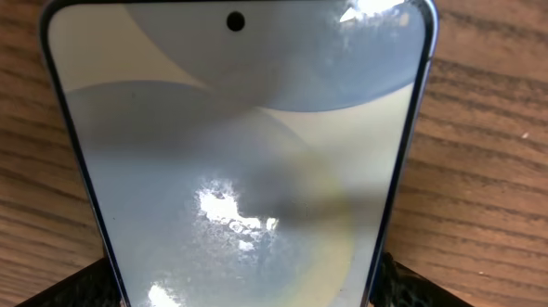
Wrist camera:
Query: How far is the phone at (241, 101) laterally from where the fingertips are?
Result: Left 0.1 cm.
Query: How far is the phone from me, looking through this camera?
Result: 5.9 cm.
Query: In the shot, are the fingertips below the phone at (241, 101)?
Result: Yes.
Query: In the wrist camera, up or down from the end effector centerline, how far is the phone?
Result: Up 5.8 cm.
